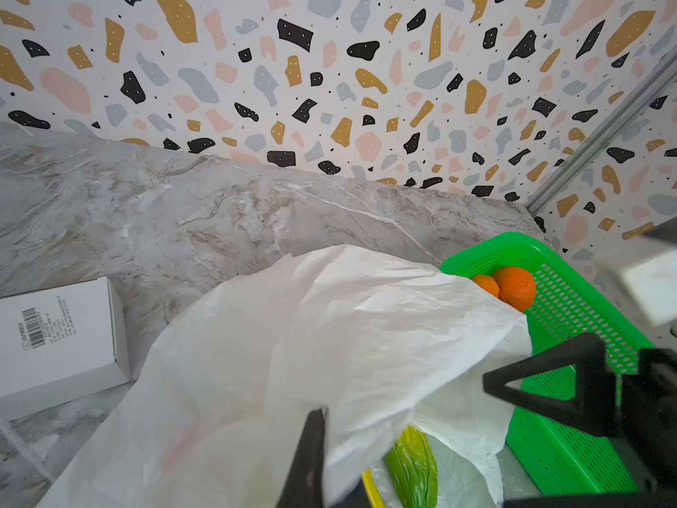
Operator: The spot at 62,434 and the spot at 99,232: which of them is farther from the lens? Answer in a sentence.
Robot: Ranking the spot at 62,434 and the spot at 99,232 by depth, the farther comes out as the spot at 99,232.
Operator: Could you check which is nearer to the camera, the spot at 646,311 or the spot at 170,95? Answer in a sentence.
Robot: Of the spot at 646,311 and the spot at 170,95, the one in front from the camera's view is the spot at 646,311.
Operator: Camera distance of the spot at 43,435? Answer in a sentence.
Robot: The z-distance from the camera to the spot at 43,435 is 9.2 in.
